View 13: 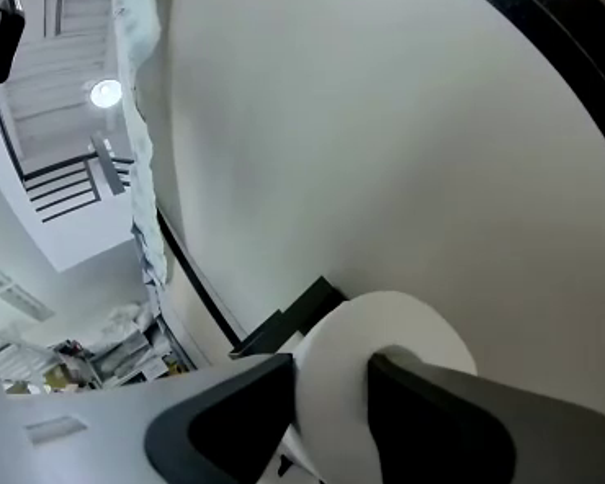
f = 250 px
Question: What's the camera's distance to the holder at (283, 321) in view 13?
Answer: 19.8 centimeters.

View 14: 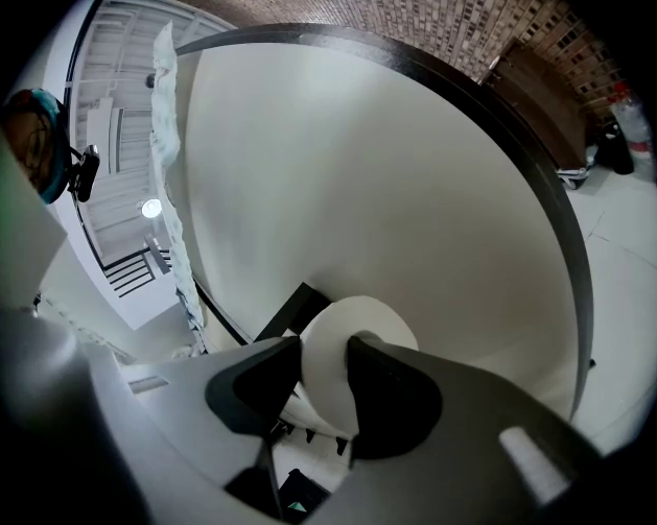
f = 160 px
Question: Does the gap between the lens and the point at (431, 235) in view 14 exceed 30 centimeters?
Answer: No.

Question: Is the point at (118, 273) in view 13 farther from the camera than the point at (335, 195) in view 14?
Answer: Yes.

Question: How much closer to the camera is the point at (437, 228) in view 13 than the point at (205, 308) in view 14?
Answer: 58.8 centimeters.

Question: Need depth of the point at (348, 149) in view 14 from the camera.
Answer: 10.2 centimeters.

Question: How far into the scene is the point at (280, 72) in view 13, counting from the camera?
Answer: 15.3 centimeters.

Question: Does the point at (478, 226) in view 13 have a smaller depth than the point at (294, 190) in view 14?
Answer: Yes.

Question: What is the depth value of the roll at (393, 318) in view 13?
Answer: 9.8 centimeters.

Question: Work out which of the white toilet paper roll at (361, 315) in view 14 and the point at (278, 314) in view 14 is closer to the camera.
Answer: The white toilet paper roll at (361, 315) in view 14.

